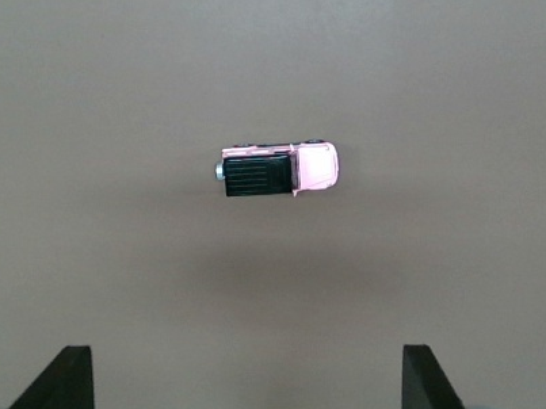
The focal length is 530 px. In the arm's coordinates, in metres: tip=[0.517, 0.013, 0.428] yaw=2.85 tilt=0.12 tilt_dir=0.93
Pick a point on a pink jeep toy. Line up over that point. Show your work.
Pink jeep toy: pixel (252, 169)
Spot straight below the gripper: (288, 134)
Error right in the picture ≈ -0.036 m
Error up in the picture ≈ -0.030 m
Picture right, in the arm's axes = (cos(yaw), sin(yaw)) = (cos(2.85), sin(2.85)) = (-0.958, 0.287)
Picture up, in the arm's axes = (-sin(yaw), cos(yaw)) = (-0.287, -0.958)
Move = error right × picture right + error up × picture up = -0.036 × (-0.958, 0.287) + (-0.030) × (-0.287, -0.958) = (0.043, 0.018) m
Target = tip + move = (0.517, 0.013) + (0.043, 0.018) = (0.560, 0.031) m
Distance to move = √(0.043² + 0.018²) = 0.047 m
Lined up to begin with (within 0.02 m)? 0.047 ≥ 0.02, so no
